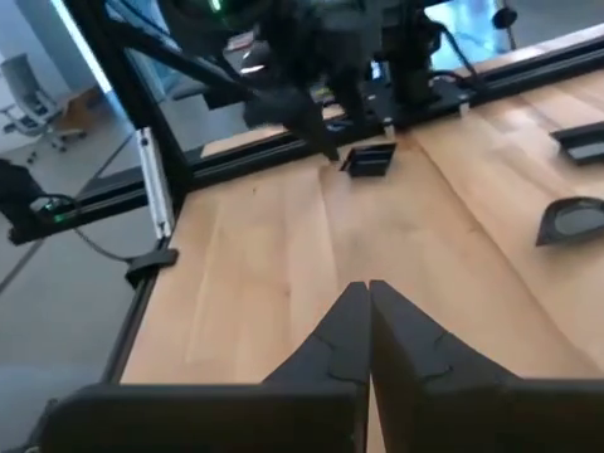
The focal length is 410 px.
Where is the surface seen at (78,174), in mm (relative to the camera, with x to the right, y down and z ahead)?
(-1860, -435, 3542)

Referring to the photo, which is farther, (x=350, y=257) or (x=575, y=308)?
(x=350, y=257)

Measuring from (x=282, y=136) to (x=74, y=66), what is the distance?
494.9cm

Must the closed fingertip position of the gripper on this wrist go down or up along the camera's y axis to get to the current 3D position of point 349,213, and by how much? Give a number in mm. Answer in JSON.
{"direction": "up", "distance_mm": 33}

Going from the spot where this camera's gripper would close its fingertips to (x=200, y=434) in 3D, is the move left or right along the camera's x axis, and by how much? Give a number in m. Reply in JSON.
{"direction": "left", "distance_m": 0.027}

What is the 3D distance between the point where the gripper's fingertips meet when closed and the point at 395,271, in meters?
0.247

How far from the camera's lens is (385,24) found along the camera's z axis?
0.497 meters

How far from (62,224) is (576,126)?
715 millimetres

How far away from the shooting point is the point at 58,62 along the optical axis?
452.6cm

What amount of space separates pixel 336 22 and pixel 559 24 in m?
3.611

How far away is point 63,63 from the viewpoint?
4553 millimetres

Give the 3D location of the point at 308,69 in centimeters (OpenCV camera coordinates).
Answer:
(0.7, -14.6, 38.2)

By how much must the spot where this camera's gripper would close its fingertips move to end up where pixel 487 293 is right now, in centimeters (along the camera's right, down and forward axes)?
(12.0, 3.1, 18.8)

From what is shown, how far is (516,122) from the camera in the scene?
48.9 centimetres

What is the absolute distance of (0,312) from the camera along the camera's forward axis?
2141 millimetres

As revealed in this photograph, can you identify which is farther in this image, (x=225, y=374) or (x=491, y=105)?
(x=491, y=105)

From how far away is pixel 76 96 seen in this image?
14.396 feet

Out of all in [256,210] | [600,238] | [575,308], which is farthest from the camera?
[256,210]

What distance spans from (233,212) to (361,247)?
0.198 m

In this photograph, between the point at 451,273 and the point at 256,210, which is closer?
the point at 451,273

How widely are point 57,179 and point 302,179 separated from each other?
146.36 inches

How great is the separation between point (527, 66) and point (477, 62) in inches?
4.05

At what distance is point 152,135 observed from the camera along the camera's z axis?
55.0 cm

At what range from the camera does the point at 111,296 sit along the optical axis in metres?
1.936

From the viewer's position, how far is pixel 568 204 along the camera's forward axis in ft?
1.088

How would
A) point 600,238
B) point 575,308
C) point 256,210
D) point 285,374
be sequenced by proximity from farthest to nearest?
point 256,210 → point 600,238 → point 575,308 → point 285,374

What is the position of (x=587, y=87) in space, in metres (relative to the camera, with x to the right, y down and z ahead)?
(0.375, -0.183, 0.510)
